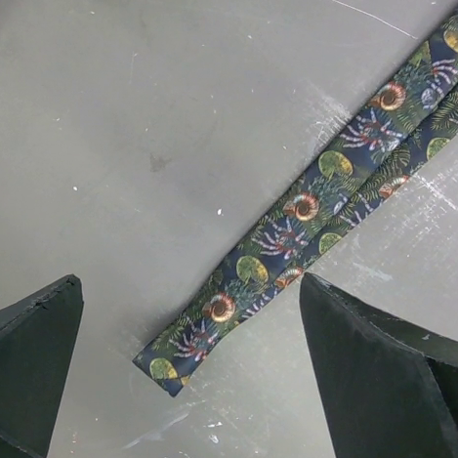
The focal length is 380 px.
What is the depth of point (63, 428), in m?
0.29
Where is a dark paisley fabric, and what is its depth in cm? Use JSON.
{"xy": [414, 114], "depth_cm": 25.2}
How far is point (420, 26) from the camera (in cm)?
25.4
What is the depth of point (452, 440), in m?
0.06
